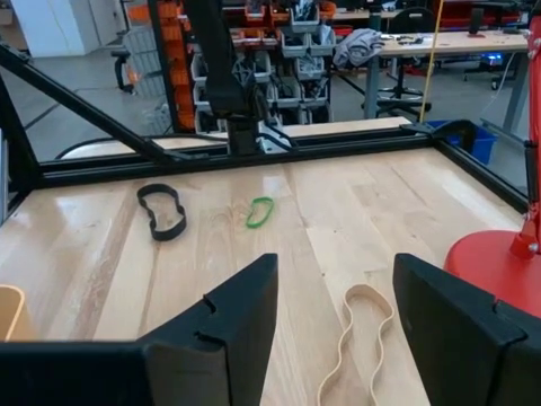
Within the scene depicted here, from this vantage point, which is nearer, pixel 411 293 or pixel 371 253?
pixel 411 293

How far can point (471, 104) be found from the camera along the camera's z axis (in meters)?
3.309

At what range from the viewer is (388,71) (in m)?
3.848

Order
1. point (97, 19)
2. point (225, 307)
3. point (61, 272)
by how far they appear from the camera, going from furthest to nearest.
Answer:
point (97, 19), point (61, 272), point (225, 307)

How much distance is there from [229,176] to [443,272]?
1.799ft

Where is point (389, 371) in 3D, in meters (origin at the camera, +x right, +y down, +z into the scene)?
(0.100, 0.141, 0.295)

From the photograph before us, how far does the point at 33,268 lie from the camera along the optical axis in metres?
0.449

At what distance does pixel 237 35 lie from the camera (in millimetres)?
2028

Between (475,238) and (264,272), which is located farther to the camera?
(475,238)

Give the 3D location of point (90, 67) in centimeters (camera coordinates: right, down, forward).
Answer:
(-240.2, -182.6, 507.6)

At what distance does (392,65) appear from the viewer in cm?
382.9

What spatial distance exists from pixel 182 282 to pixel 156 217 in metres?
0.151

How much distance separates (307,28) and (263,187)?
66.60 inches

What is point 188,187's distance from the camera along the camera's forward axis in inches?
23.54

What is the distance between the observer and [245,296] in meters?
0.076

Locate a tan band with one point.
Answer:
[360, 327]

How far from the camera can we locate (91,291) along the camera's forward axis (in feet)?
1.336

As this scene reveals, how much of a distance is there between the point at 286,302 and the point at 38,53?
20.643 ft
